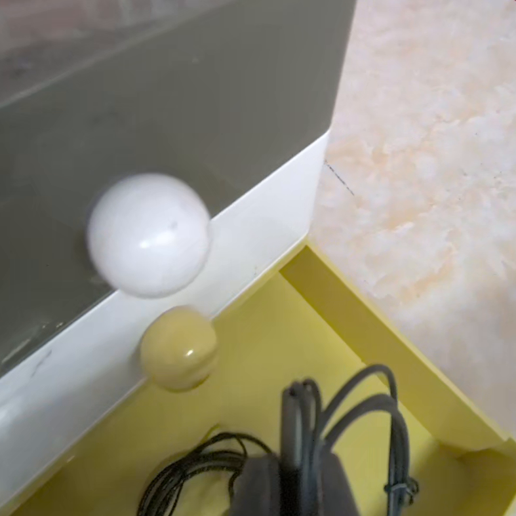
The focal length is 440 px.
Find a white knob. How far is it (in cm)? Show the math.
Position in the image: (149, 239)
Endpoints: (87, 235), (210, 235)
Size in pixels = 210 - 87 = 123 px
Real size: about 2.7 cm
Distance = focal length * real size / size in pixels = 440 * 2.7 / 123 = 9.7 cm
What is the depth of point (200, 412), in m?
0.251
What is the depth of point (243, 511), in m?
0.075
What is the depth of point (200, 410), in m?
0.252
